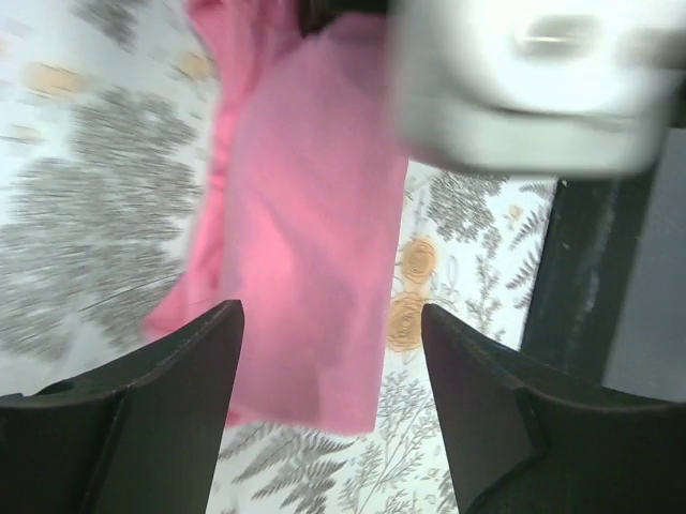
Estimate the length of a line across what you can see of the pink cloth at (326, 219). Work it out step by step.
Physical span ≈ 9.7 cm
Opposite edges: (204, 204), (398, 228)
Apparent span = √((398 − 204)² + (228 − 204)²) = 195 px
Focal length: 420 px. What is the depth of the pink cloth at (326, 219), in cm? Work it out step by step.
Depth = focal length × physical span / apparent span = 420 × 9.7 / 195 = 20.9 cm
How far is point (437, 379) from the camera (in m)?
0.124
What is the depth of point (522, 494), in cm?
7.2
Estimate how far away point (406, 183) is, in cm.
26.0
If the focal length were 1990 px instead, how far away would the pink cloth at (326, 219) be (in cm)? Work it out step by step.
Depth = focal length × physical span / apparent span = 1990 × 9.7 / 195 = 99.0 cm
